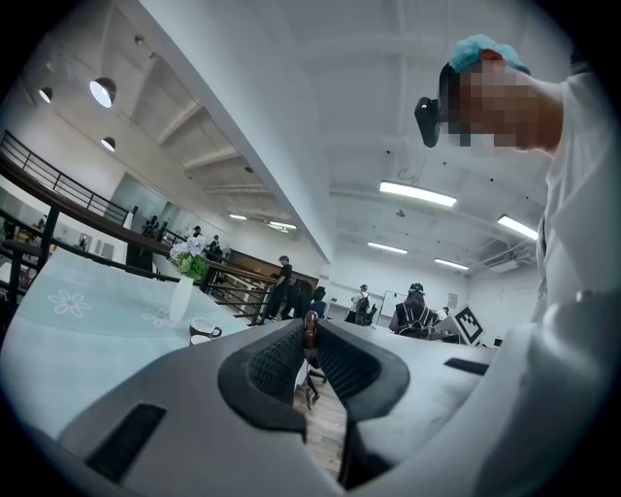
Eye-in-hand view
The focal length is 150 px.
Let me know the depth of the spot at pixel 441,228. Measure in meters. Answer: 3.309
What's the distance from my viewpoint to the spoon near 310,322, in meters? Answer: 0.105
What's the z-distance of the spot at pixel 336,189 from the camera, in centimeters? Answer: 348.0
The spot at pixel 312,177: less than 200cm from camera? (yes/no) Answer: No
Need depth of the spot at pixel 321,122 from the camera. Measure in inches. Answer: 83.0
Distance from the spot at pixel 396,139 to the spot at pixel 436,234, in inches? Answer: 124.9
